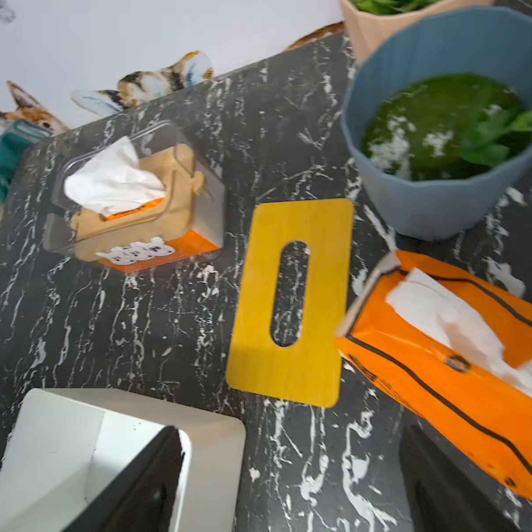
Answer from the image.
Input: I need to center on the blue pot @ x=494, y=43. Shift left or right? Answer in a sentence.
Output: For alignment with the blue pot, the direction of travel is right.
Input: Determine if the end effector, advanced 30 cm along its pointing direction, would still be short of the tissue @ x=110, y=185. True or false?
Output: false
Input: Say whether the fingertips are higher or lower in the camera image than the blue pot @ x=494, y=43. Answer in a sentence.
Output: In the camera image, the fingertips appear lower than the blue pot @ x=494, y=43.
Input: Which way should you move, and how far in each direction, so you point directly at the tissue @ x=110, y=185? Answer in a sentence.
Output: Getting the TCP in line with the tissue @ x=110, y=185 takes 19.6 cm left and 2.1 cm up.
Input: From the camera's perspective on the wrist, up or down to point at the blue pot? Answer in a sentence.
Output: Aiming the end effector at the blue pot requires, in the camera image, a move up.
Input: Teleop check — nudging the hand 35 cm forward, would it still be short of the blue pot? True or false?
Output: false
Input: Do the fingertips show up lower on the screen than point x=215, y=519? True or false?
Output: False.
